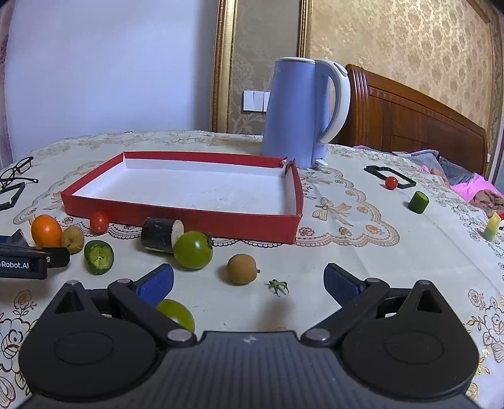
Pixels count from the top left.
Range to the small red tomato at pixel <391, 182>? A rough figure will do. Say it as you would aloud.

Forty-one centimetres.

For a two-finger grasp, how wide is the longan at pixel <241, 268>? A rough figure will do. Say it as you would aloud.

Three centimetres.

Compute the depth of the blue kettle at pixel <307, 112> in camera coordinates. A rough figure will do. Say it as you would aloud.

Forty-three centimetres.

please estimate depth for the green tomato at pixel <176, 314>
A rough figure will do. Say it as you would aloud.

Thirteen centimetres.

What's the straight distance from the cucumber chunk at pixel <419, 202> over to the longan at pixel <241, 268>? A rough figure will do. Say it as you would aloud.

Thirty-four centimetres.

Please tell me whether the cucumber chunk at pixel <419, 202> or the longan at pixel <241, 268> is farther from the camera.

The cucumber chunk.

